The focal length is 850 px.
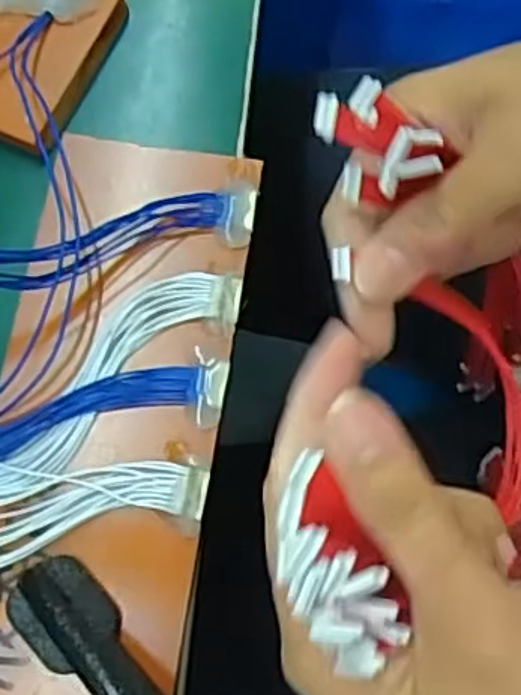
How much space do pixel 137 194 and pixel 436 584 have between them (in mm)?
160

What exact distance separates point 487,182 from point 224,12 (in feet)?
0.428

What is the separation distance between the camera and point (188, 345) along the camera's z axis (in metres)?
0.282

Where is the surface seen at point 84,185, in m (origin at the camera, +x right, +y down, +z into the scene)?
(-0.062, -0.058, 0.295)

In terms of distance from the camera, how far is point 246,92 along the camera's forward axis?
0.310m

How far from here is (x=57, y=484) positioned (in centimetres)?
26.8

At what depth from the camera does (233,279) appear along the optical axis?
28.3cm

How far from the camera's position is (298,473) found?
0.755ft

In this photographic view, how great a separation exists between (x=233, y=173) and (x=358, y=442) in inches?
4.57

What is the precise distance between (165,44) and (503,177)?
0.470 ft

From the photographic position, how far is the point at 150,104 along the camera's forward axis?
318mm

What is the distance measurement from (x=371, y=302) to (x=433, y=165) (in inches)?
1.89

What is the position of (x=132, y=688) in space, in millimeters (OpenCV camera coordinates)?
(-36, 94, 243)

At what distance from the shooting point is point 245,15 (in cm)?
32.1

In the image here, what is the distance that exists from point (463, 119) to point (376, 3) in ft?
1.488

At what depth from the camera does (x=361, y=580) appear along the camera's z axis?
0.701ft

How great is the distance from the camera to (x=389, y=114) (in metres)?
0.262

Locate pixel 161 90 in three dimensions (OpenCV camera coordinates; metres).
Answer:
(-0.038, -0.099, 0.318)
